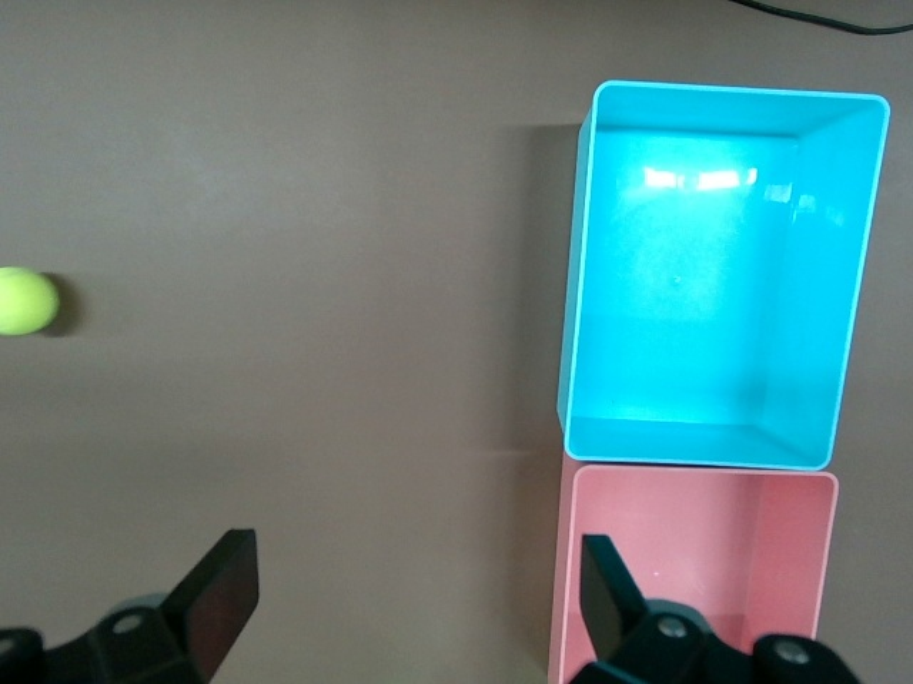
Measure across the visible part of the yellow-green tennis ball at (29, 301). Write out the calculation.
Real size ≈ 6.2 cm
Edges: (29, 270), (29, 332)
Size in pixels = 332 − 270 = 62 px
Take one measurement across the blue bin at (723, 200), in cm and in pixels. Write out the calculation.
Real size ≈ 32.4 cm
Edges: (706, 464), (736, 89)
Size in pixels = √((736 − 706)² + (464 − 89)²) = 376 px
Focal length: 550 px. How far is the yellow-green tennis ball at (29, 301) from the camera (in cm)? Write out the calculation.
Distance from the camera = focal length × real size ÷ size in pixels = 550 × 6.2 ÷ 62 = 55.0 cm
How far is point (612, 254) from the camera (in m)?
0.564
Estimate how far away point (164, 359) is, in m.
0.583
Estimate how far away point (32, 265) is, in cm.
56.9
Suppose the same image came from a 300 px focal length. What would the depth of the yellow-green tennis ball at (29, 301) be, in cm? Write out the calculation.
Distance from the camera = focal length × real size ÷ size in pixels = 300 × 6.2 ÷ 62 = 30.0 cm
